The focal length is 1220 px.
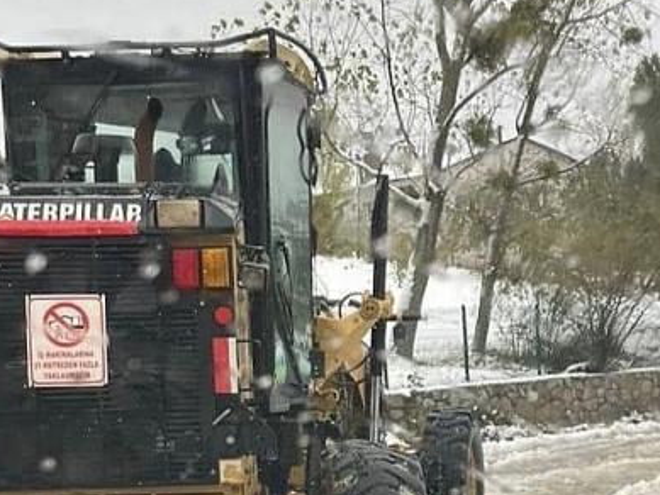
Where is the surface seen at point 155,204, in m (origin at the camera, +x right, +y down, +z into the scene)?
(-0.51, -0.13, 3.74)

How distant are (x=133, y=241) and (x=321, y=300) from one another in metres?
2.67

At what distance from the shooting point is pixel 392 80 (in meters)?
14.6

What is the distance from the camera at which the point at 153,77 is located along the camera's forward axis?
14.8 feet

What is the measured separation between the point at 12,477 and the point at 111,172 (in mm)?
1249

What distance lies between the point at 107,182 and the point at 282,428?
109 cm

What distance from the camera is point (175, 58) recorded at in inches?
176

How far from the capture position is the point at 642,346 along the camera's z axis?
17.7 metres

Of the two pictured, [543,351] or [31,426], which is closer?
[31,426]

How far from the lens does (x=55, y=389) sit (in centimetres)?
377

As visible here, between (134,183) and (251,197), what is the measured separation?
553 mm

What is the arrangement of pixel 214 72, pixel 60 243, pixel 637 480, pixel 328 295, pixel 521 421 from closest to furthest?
pixel 60 243 < pixel 214 72 < pixel 328 295 < pixel 637 480 < pixel 521 421

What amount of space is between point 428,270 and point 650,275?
12.8 ft

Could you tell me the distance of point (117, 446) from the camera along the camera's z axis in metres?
3.79

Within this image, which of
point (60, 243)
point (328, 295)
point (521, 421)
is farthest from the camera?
point (521, 421)

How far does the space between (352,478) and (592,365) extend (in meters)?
13.2

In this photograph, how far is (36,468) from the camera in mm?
3785

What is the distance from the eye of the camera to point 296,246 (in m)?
5.18

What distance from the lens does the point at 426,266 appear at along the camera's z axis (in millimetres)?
15220

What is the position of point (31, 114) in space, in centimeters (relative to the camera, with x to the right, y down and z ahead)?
(-108, -49, 465)

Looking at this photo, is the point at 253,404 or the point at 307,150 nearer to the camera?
the point at 253,404

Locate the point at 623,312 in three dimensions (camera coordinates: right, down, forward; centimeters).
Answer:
(418, 94, 1714)

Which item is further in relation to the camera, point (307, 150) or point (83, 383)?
point (307, 150)
